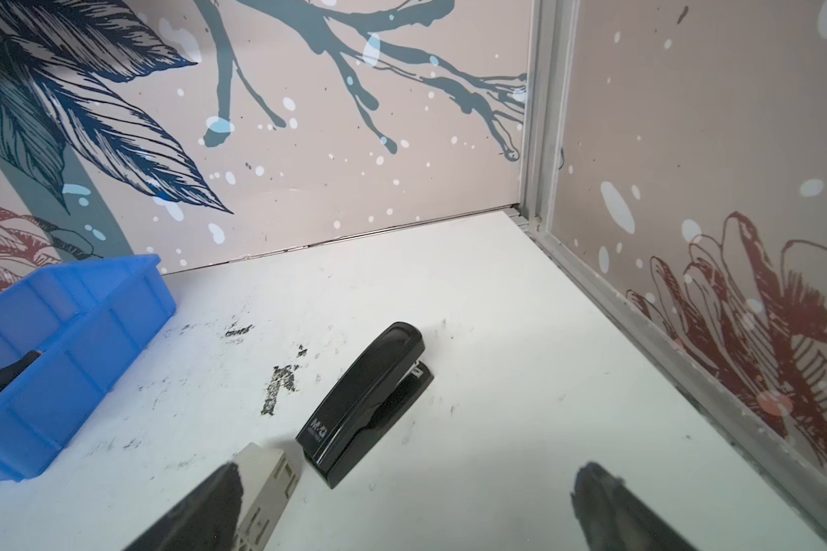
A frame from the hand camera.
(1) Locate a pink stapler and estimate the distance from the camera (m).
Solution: no pink stapler in view
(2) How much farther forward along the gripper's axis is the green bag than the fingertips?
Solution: not visible
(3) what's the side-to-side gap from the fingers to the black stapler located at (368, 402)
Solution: 0.026m left
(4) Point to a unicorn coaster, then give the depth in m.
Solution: not found
